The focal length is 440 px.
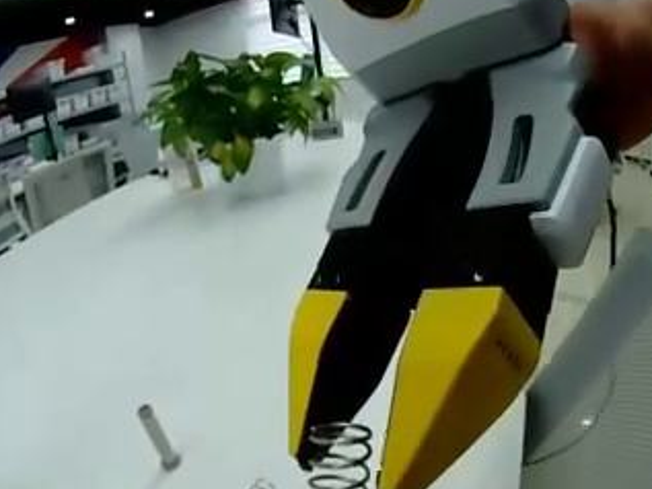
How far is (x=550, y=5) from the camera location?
105 millimetres

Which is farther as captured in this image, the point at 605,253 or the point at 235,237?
the point at 605,253

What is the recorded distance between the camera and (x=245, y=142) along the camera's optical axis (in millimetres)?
822

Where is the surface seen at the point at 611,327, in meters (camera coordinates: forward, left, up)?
(0.253, -0.199, -0.047)

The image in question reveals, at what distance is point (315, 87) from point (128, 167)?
1387 millimetres

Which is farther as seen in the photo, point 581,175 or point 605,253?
point 605,253

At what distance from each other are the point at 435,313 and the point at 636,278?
0.780ft

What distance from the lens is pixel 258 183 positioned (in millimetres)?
891

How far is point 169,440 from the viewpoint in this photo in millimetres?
302

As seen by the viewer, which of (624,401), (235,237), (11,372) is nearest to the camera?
(624,401)

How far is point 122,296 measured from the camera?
55.7 centimetres

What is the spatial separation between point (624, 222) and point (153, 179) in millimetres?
3051

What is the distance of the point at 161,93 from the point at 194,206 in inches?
10.32

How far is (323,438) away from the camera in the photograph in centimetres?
9.7

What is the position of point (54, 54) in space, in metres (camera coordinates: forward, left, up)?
(5.098, 3.906, 3.073)

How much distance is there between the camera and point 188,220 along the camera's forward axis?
0.83m

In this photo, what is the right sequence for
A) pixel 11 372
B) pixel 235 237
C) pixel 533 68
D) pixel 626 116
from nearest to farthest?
pixel 533 68 < pixel 626 116 < pixel 11 372 < pixel 235 237

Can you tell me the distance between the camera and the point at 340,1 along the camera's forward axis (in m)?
0.12

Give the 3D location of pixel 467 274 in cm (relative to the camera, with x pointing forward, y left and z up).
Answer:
(9.0, -3.0, -0.6)

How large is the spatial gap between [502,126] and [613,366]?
0.733 ft

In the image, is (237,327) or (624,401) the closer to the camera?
(624,401)

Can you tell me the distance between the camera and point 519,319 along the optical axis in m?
0.09

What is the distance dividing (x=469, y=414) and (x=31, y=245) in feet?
3.84
